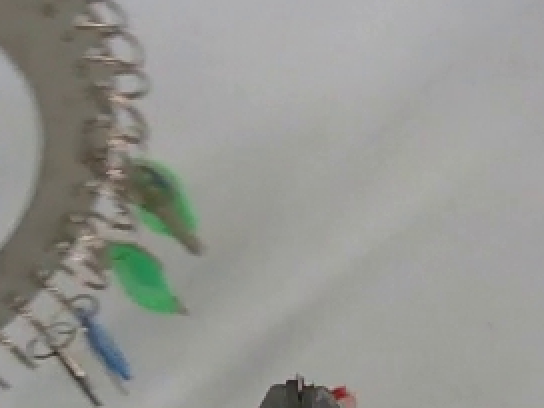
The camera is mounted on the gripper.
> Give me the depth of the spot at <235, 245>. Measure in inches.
18.2 inches.
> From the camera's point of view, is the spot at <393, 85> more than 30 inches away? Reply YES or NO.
NO.
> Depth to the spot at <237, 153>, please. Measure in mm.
505 millimeters.
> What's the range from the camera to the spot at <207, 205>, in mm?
482 millimeters.
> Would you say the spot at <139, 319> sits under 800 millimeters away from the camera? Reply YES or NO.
YES.
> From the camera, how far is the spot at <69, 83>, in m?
0.215 meters.
